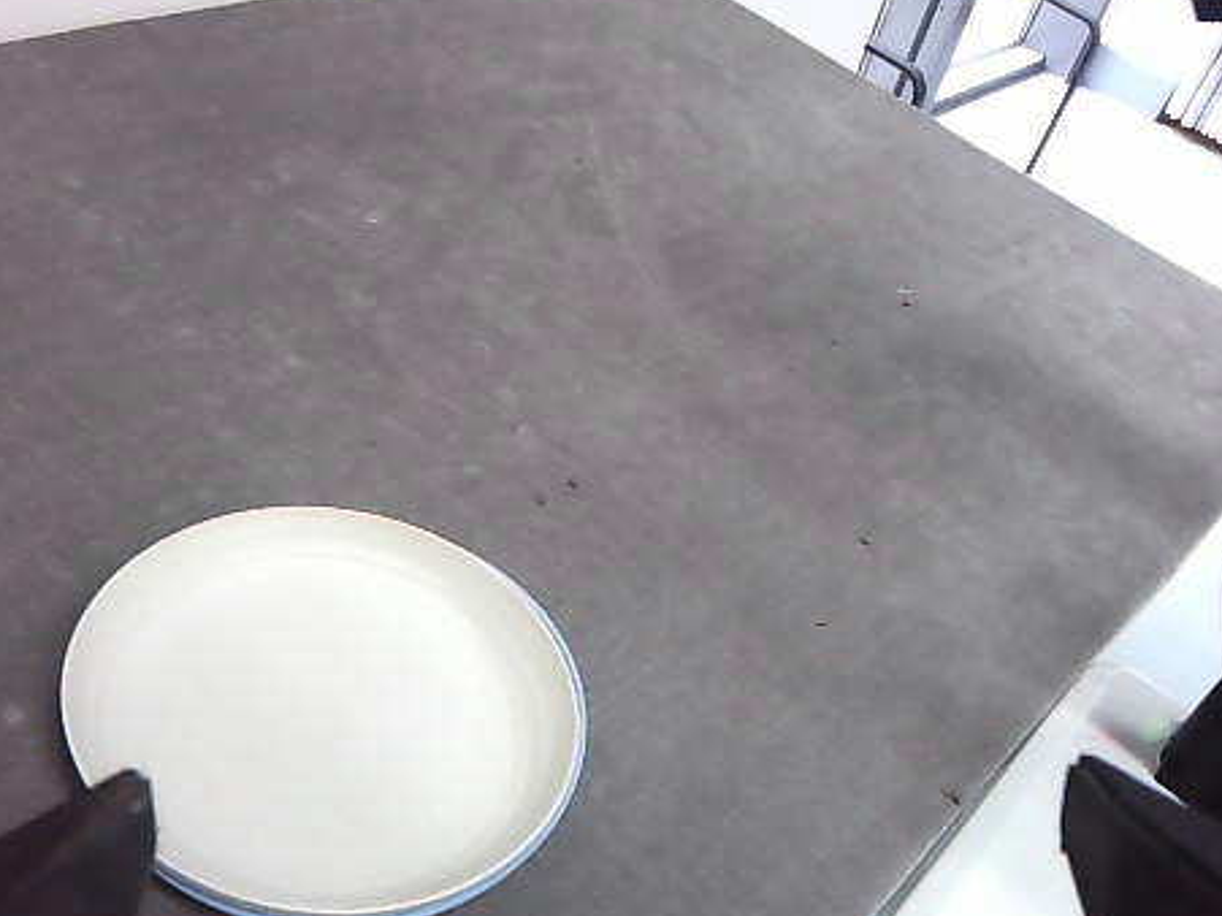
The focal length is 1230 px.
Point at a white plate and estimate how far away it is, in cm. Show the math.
Pixel: (350, 711)
Opposite edges: (63, 718), (583, 718)
Apparent span = 583 - 63 = 520 px
Actual span ~ 20.8 cm
Depth = focal length * actual span / apparent span = 1230 * 20.8 / 520 = 49.2 cm
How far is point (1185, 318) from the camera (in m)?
0.960
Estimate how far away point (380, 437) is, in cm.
64.9
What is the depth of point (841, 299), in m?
0.860
